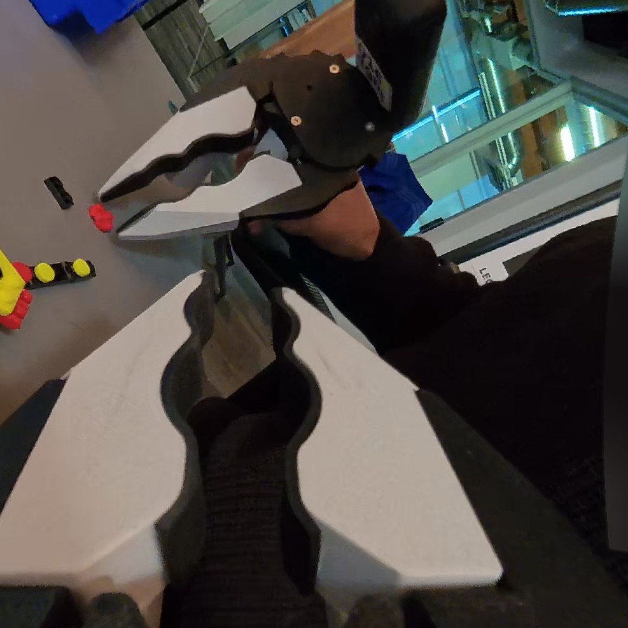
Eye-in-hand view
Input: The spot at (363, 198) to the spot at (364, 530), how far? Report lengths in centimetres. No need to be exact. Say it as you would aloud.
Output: thirty centimetres
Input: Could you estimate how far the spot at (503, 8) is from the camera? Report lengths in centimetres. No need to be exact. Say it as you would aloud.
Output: four hundred ninety-seven centimetres
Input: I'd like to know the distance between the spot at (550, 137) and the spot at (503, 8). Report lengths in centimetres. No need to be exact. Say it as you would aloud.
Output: one hundred thirty-six centimetres
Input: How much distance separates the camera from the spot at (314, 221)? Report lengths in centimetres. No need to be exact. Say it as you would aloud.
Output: thirty-four centimetres
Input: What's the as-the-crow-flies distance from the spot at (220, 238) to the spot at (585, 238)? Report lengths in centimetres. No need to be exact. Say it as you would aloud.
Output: twenty-four centimetres
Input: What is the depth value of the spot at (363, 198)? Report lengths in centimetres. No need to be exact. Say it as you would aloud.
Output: thirty-five centimetres
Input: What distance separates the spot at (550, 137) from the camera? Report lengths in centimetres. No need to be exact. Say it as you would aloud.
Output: four hundred fifty-six centimetres
